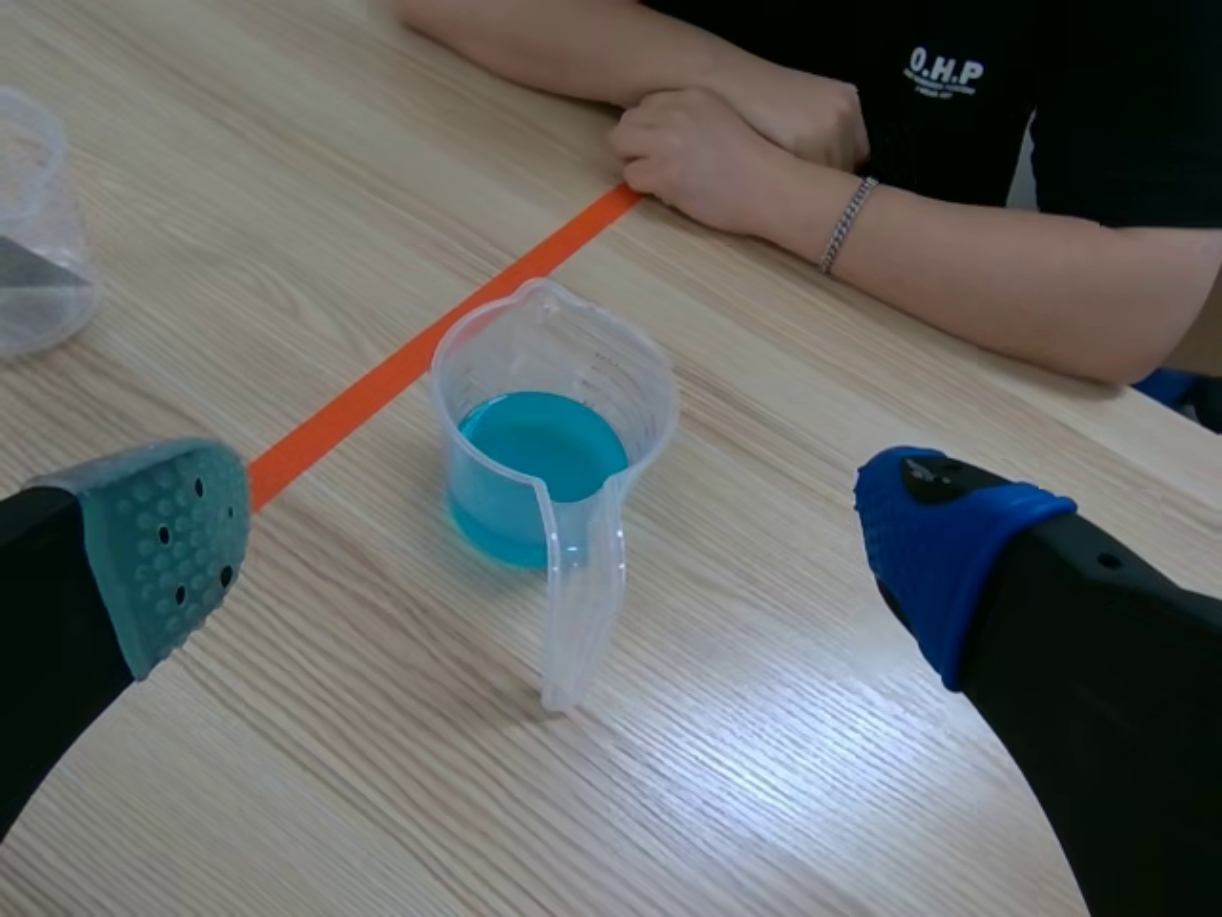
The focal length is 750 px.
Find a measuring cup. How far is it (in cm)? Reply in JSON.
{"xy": [48, 295], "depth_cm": 31.2}
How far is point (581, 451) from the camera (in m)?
0.35
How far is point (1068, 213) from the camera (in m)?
0.48
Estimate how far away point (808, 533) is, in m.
0.37
